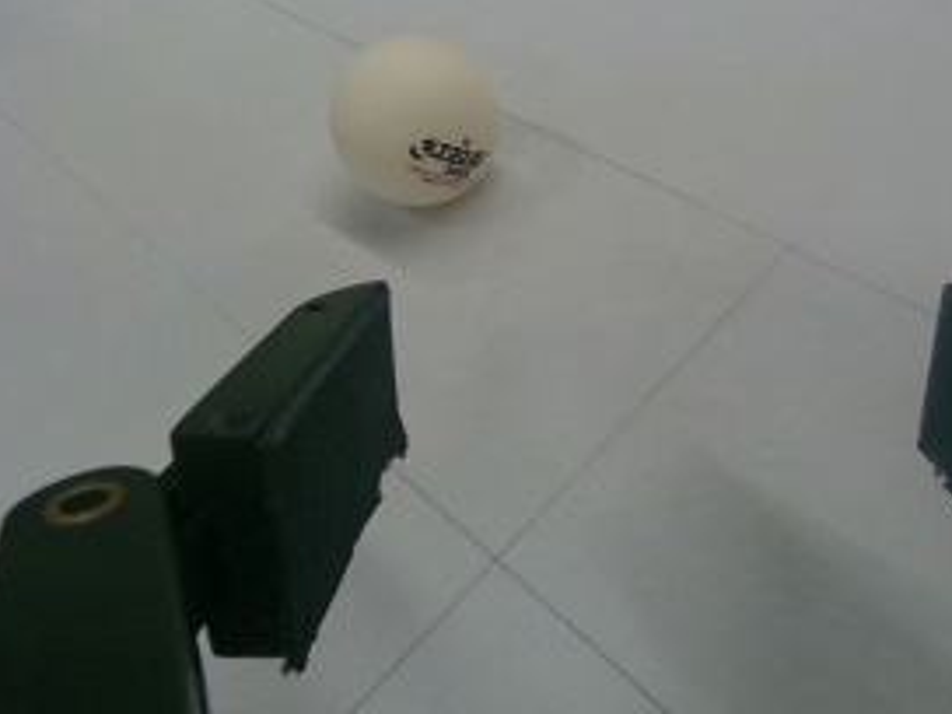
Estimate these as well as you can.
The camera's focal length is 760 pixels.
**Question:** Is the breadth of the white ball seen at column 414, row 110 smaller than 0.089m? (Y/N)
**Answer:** Y.

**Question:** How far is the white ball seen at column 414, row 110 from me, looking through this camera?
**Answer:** 16.7cm.

